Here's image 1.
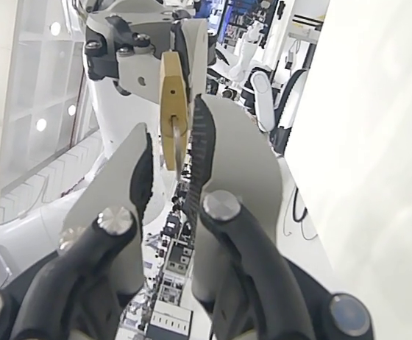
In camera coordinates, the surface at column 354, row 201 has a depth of 483 mm.
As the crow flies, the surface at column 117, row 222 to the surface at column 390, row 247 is 372 mm.
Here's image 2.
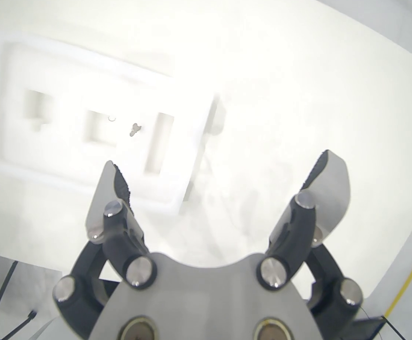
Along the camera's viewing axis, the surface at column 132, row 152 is 260 mm out.
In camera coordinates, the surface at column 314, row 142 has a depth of 309 mm.
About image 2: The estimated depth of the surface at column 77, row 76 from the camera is 221 mm.
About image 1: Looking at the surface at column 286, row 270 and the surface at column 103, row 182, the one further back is the surface at column 103, row 182.
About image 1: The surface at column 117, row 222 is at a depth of 83 mm.
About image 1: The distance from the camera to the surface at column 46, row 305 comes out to 66 mm.
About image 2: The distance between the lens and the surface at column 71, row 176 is 265 mm.
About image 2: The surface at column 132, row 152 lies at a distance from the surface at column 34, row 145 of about 142 mm.
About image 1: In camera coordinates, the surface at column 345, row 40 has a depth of 632 mm.
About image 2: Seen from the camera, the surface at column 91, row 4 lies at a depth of 217 mm.
